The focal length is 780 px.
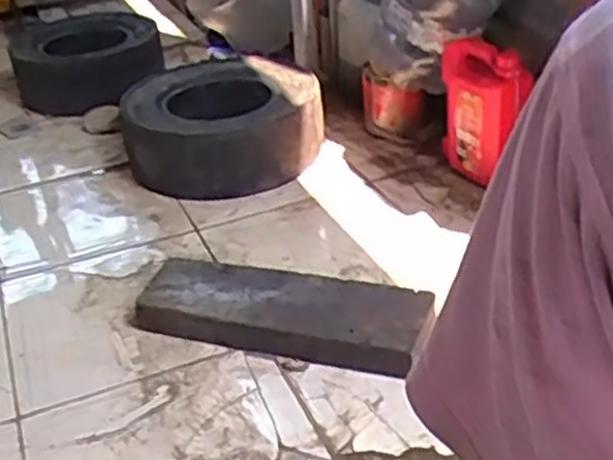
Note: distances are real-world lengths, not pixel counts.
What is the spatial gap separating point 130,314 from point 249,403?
11.84 inches

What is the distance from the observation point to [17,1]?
209.2cm

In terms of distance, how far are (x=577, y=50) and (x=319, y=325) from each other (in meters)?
1.016

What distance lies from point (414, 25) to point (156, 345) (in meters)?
0.834

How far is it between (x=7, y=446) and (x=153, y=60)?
120.3cm

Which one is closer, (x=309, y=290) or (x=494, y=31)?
(x=309, y=290)

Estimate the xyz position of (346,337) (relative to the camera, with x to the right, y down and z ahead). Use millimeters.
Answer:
(64, 170, 1247)

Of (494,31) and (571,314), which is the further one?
(494,31)

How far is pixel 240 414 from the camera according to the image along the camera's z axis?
116.5 cm

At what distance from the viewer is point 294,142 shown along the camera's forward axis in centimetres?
168.9

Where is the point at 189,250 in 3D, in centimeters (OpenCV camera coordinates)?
(-23.4, 4.1, 156.0)

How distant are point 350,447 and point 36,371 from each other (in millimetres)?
514

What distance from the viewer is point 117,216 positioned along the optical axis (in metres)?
1.624

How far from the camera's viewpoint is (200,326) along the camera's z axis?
1.264m

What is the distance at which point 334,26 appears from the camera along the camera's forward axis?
194.0 centimetres

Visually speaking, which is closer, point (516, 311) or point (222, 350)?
point (516, 311)

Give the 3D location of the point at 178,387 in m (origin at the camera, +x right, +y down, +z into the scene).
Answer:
(-0.201, 0.246, 1.220)

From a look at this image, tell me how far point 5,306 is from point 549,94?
1.288 m

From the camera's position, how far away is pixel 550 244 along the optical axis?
0.283 metres

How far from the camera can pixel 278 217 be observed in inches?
64.58

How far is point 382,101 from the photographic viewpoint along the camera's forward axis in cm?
186.0

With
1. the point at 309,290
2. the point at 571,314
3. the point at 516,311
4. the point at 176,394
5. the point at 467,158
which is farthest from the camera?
the point at 467,158

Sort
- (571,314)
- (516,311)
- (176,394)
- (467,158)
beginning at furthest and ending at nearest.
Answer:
(467,158) → (176,394) → (516,311) → (571,314)
